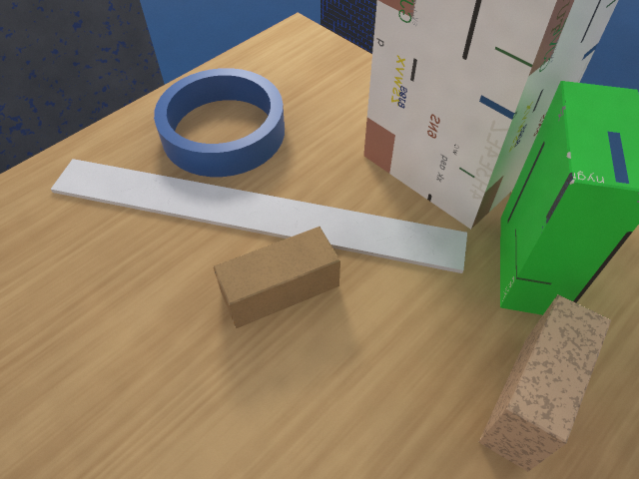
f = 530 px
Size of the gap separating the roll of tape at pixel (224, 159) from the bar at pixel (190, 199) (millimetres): 9
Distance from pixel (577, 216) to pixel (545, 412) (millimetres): 88
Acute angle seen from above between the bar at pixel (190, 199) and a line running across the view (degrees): 14
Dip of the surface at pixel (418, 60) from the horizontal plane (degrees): 90
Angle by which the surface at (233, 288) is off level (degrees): 0
